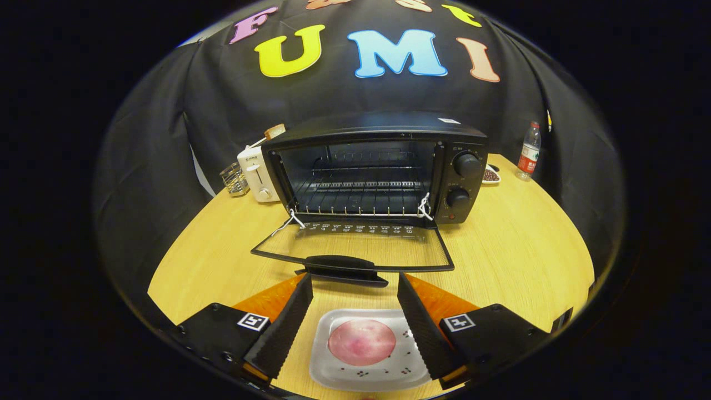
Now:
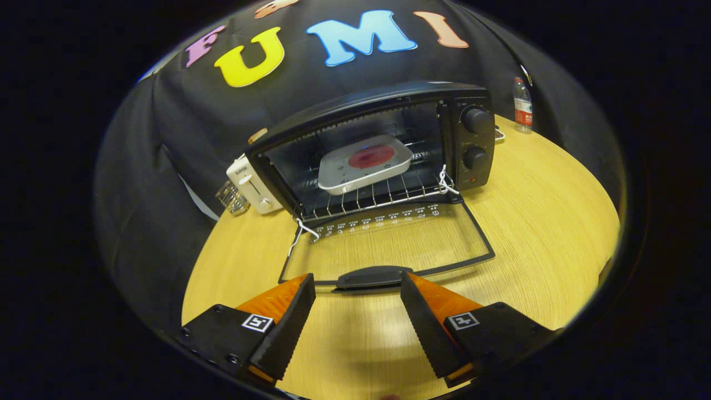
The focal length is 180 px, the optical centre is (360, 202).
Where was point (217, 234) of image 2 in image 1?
[210, 210]
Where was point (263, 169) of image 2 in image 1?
[273, 165]
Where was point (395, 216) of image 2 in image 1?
[374, 229]
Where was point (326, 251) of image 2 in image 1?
[309, 245]
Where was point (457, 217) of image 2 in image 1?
[428, 243]
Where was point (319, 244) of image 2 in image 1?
[304, 239]
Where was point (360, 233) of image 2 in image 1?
[339, 238]
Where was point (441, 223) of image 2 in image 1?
[413, 246]
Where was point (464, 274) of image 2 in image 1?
hidden
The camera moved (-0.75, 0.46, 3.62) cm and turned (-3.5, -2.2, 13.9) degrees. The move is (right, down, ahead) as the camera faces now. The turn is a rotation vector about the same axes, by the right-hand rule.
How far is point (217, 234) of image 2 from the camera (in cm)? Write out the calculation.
Match in image 1: (210, 210)
Lens distortion: too large to triangulate
Depth ~ 34.6 cm
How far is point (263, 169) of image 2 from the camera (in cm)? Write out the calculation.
Match in image 1: (273, 165)
Lens distortion: too large to triangulate
Depth ~ 20.9 cm
